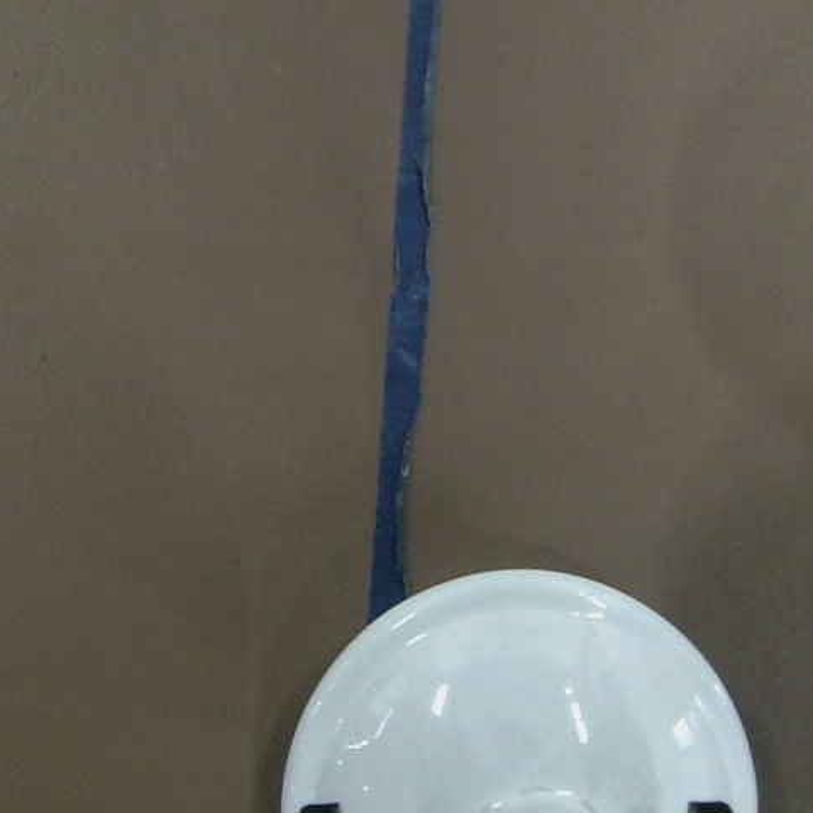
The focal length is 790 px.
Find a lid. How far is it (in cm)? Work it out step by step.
Pixel: (517, 713)
Endpoints: (314, 691), (725, 691)
Span in pixels = 725 − 314 = 411 px
Actual span ≈ 9.2 cm
Distance from the camera = focal length × actual span ÷ span in pixels = 790 × 9.2 ÷ 411 = 17.7 cm
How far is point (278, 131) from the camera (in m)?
0.192
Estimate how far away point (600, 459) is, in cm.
19.4
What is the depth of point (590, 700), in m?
0.175
